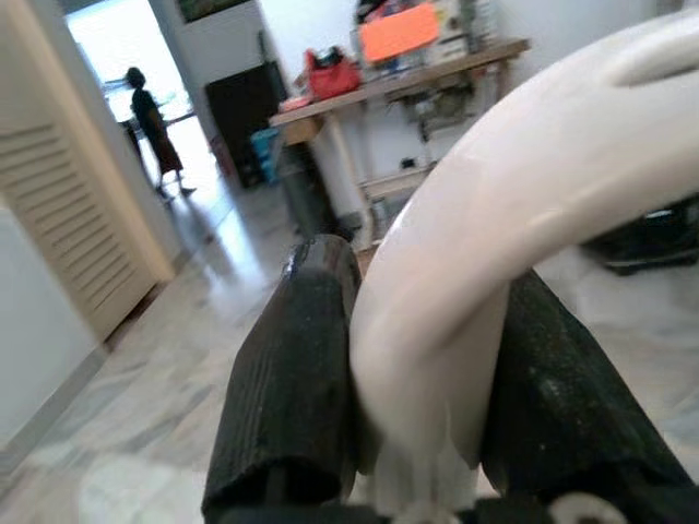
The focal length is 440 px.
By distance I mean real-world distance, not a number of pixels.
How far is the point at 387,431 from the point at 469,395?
0.012 meters

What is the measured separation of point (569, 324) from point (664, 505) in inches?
1.01

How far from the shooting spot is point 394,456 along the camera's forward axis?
0.205ft

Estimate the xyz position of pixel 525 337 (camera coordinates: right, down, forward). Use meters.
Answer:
(0.024, 0.011, 0.061)

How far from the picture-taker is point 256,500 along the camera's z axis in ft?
0.200

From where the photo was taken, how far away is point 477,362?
57mm

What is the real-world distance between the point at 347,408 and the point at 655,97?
53 millimetres

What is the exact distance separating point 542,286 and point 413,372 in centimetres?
2.7

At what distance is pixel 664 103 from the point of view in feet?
0.162

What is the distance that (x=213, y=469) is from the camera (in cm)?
6.3

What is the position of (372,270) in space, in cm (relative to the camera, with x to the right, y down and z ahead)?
(0.3, 0.2, 6.1)

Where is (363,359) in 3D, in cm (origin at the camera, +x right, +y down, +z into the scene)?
(0.1, 1.3, 5.8)

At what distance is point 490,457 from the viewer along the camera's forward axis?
0.064 meters

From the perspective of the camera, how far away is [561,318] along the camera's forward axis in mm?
63

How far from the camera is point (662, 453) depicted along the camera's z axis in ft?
0.204

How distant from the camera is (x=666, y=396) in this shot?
0.834 metres

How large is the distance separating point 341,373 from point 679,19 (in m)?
0.060
